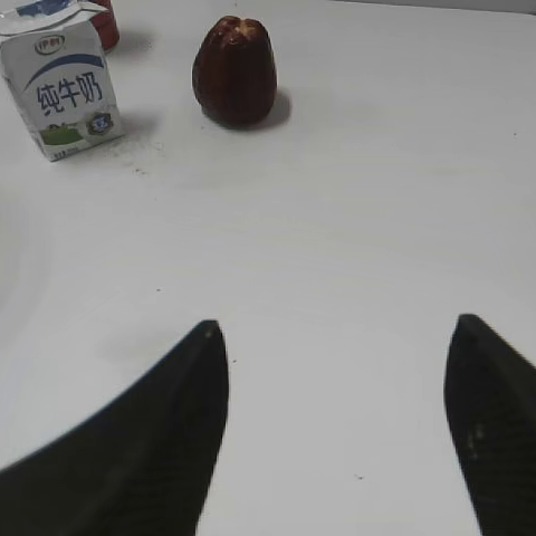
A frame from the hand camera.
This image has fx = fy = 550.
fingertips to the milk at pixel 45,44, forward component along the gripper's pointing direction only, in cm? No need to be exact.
approx. 32 cm
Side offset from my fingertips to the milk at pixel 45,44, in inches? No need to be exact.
left: 8 in
